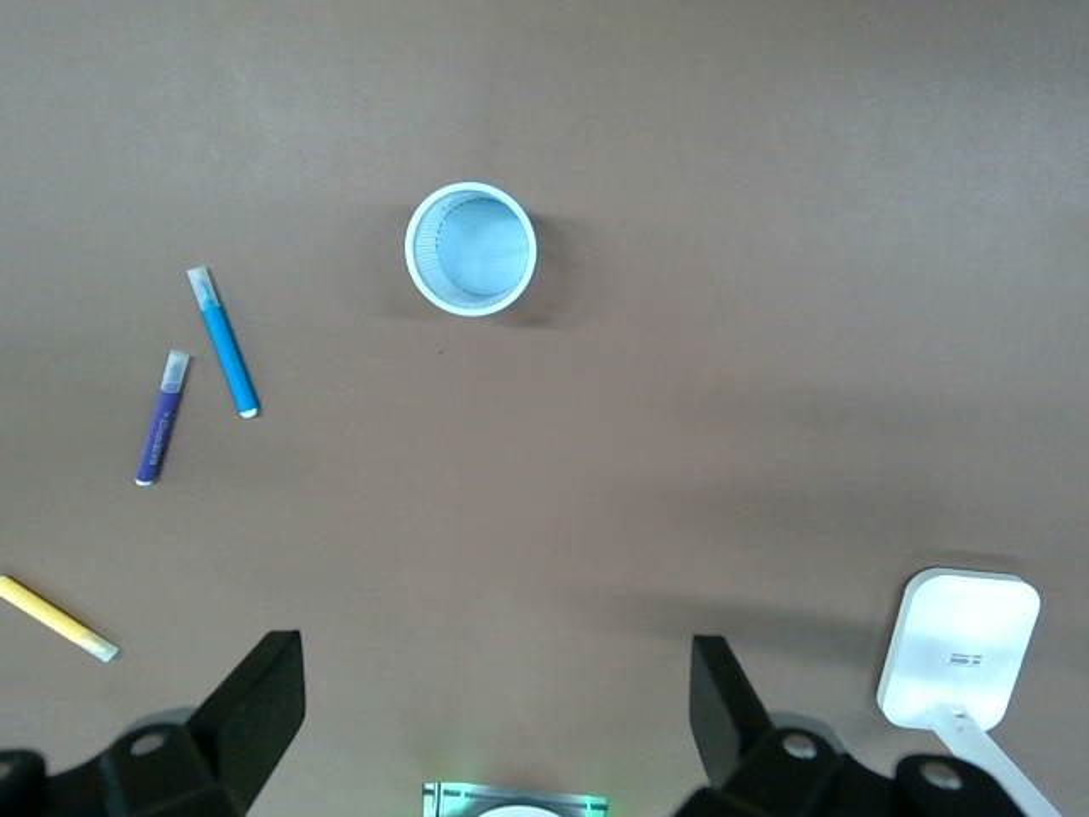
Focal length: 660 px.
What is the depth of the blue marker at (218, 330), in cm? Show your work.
Real size ≈ 13.4 cm
Opposite edges: (195, 267), (251, 415)
Size in pixels = √((251 − 195)² + (415 − 267)²) = 158 px
Depth = focal length × real size / size in pixels = 660 × 13.4 / 158 = 56.0 cm
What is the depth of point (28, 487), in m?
0.614
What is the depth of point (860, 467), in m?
0.589
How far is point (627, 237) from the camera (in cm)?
54.2
